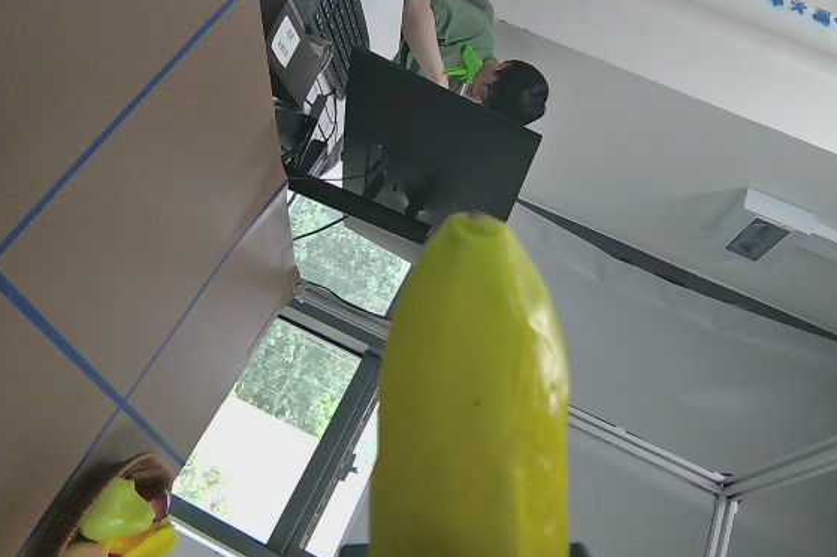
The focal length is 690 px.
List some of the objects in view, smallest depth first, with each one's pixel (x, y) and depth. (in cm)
1. green toy pear: [118, 511], 87.5 cm
2. black computer monitor: [420, 150], 114.2 cm

